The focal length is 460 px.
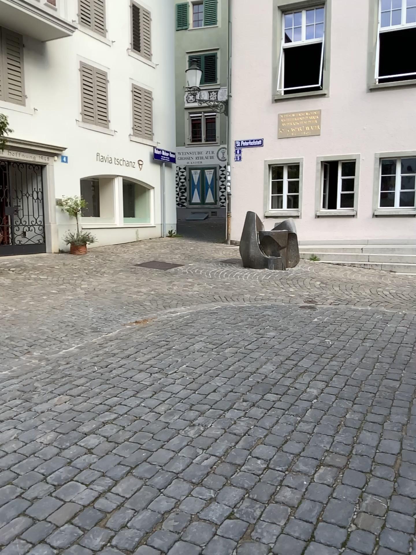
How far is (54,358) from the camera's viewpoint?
168 inches

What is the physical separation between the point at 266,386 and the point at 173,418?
34.9 inches

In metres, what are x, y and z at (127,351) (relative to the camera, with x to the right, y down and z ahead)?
(-0.79, 0.73, 4.47)

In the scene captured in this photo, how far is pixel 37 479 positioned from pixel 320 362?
2626 mm

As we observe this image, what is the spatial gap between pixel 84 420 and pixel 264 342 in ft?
7.34

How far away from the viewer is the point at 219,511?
6.96ft

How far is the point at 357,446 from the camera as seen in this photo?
8.86 feet

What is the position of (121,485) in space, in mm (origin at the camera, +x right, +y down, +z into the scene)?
(-440, 1053, 2314)

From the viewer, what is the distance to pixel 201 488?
230cm

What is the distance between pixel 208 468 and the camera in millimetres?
2469

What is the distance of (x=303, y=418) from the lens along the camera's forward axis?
305 cm

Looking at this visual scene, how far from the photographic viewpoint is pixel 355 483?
7.72 feet

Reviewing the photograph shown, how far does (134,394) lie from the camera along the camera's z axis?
3445 millimetres

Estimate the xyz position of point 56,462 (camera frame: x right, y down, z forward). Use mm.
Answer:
(-842, 1025, 2541)

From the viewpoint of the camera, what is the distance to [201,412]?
3.15 meters

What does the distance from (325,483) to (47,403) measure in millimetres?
1989
